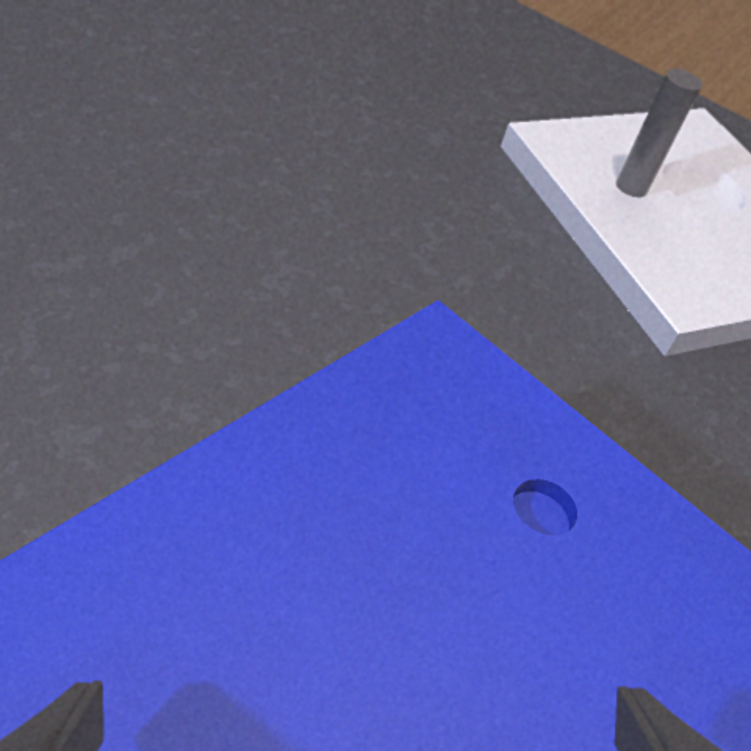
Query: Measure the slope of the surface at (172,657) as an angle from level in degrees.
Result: 0 deg
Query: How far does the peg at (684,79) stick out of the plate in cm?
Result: 5 centimeters
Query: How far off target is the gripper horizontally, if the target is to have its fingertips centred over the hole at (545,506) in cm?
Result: 6 centimeters
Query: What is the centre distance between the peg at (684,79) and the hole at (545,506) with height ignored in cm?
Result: 20 centimeters
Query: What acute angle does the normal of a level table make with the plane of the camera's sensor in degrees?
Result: 46 deg
